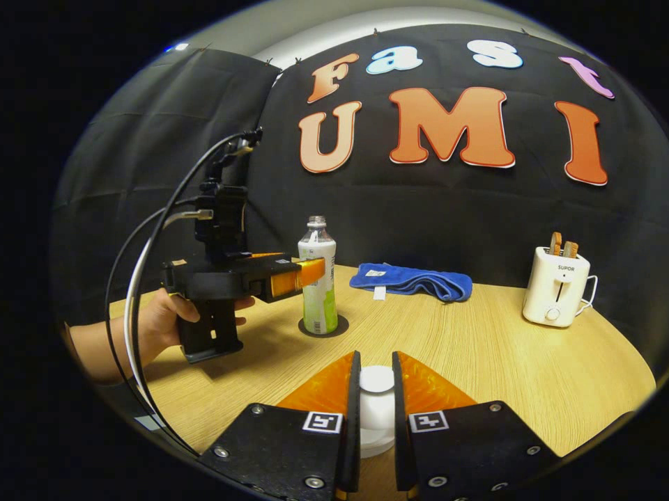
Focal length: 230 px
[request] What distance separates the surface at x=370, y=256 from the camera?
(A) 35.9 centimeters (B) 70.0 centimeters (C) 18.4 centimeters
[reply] B
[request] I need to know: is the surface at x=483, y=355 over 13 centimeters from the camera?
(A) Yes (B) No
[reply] A
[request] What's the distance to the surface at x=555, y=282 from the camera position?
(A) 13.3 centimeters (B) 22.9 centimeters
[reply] B
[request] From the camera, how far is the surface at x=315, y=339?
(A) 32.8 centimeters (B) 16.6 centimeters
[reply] A
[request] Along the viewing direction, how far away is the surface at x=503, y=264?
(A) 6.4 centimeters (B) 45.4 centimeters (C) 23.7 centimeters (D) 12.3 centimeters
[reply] B
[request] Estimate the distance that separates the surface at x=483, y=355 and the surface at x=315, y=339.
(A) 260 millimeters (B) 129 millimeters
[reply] A
